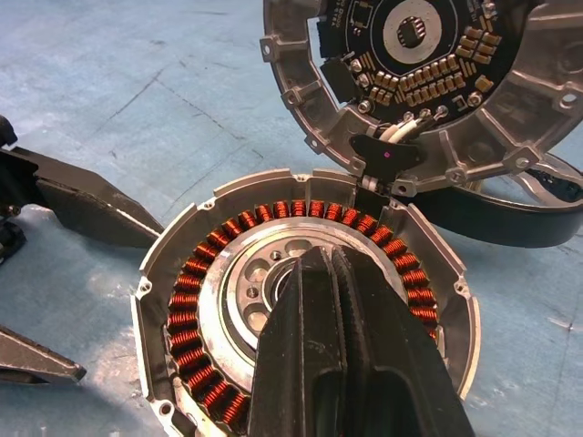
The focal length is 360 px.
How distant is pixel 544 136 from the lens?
3.49 inches

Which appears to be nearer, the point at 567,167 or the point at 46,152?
the point at 567,167

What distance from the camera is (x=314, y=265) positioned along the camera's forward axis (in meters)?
0.09

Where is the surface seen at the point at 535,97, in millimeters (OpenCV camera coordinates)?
(60, -29, 86)

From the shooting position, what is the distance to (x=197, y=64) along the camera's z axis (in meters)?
0.25

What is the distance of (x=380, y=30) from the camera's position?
10.1 centimetres

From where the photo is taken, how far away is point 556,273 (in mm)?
138

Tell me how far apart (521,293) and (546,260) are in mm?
21

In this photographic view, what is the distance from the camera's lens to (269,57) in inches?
4.68

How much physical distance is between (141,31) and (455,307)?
1.011ft

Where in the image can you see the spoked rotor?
[263, 282]

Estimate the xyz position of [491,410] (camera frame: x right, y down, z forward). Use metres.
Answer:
(0.063, 0.059, 0.110)

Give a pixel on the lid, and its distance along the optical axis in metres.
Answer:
[428, 81], 0.101 metres

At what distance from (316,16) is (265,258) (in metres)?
0.07

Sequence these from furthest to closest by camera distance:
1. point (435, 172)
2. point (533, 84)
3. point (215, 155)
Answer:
point (215, 155) → point (435, 172) → point (533, 84)

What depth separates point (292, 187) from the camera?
132 millimetres

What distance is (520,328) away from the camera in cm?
12.5

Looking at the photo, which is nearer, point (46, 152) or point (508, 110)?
point (508, 110)
